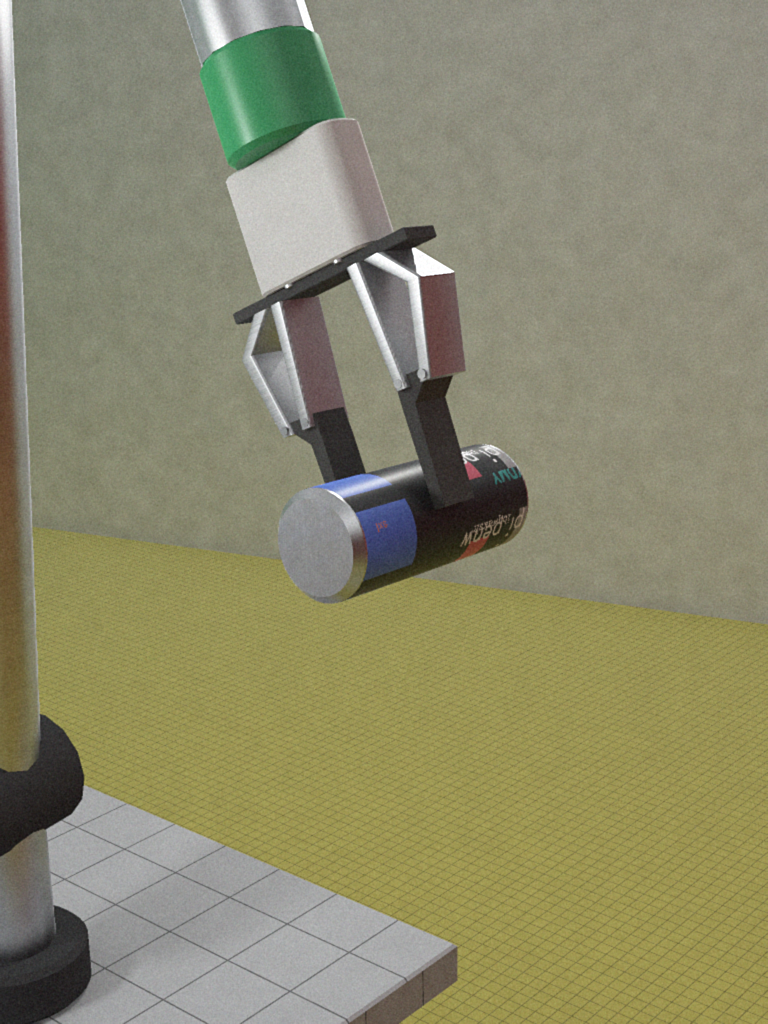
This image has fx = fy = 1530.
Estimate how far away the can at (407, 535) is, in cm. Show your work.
Actual size ≈ 5.2 cm
Edge pixels: (388, 467), (418, 574)
Size in the image = √((418 − 388)² + (574 − 467)²) = 111 px
Distance from the camera = focal length × actual size / size in the image = 1530 × 5.2 / 111 = 71.7 cm
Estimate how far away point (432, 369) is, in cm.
69.0
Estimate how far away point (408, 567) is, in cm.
70.0
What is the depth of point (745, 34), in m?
3.682
